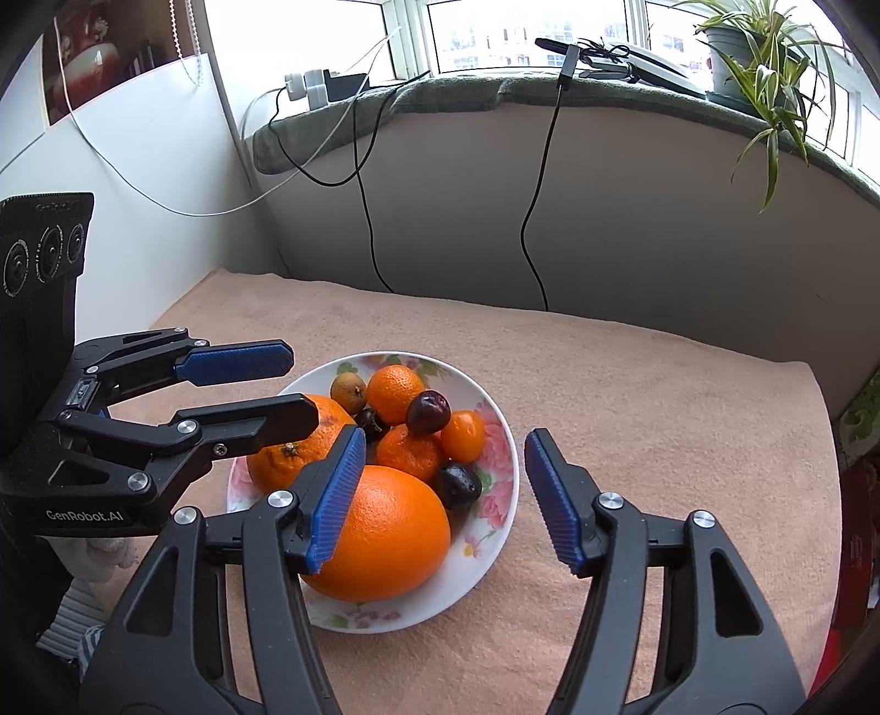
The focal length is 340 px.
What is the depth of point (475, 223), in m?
0.385
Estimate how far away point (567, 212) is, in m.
0.331
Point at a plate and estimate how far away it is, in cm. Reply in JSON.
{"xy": [495, 528], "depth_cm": 14.3}
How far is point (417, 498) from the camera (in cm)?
13.1
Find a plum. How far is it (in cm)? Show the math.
Position in the image: (428, 411)
Edge pixels: (406, 423), (447, 403)
Apparent span = √((447 - 406)² + (423 - 403)²) = 46 px
Real span ≈ 2.4 cm
Distance = focal length · real span / apparent span = 340 · 2.4 / 46 = 17.7 cm
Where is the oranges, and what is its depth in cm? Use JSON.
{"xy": [379, 533], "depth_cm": 11.2}
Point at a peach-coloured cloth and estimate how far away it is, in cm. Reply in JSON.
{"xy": [632, 396], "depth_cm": 20.9}
